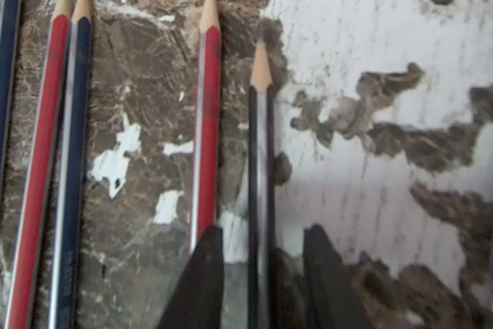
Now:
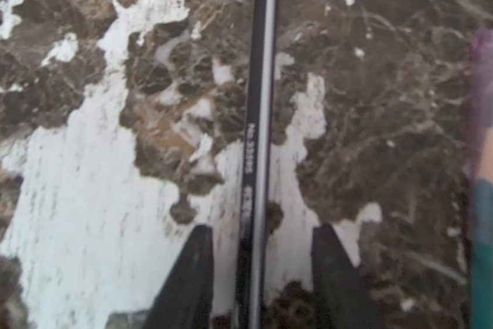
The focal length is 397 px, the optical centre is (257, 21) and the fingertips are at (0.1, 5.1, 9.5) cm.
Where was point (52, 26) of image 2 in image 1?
out of view
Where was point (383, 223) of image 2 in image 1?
out of view
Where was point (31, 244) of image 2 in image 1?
[291, 11]
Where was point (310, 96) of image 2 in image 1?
out of view
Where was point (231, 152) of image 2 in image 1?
out of view
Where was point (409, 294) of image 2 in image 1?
out of view
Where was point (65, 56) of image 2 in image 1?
out of view
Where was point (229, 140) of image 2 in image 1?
out of view
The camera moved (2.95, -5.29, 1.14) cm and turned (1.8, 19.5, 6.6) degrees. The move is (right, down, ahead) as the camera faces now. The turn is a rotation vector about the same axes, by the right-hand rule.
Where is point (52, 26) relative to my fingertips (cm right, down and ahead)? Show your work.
In image 1: out of view, so can't triangulate
Depth ≈ 12.1 cm
Right of the camera = (x - centre x) × depth / focal length = (52 - 257) × 12.1 / 397 = -6.2 cm
Down from the camera = (y - centre y) × depth / focal length = (26 - 21) × 12.1 / 397 = 0.2 cm
From the fingertips = (right, down, depth) - fingertips = (-6.2, 0.2, 12.1) - (0.1, 5.1, 9.5) = (-6.3, -4.9, 2.6) cm
Would the fingertips close on that exact spot? no
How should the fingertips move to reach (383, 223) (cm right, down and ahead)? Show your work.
In image 1: out of view, so can't triangulate
Depth ≈ 9.8 cm
Right of the camera ≈ 3.1 cm
Down from the camera ≈ 4.7 cm
From the fingertips = (right, down, depth) - fingertips = (3.1, 4.7, 9.8) - (0.1, 5.1, 9.5) = (3.0, -0.4, 0.3) cm
Would the fingertips close on that exact spot? maybe
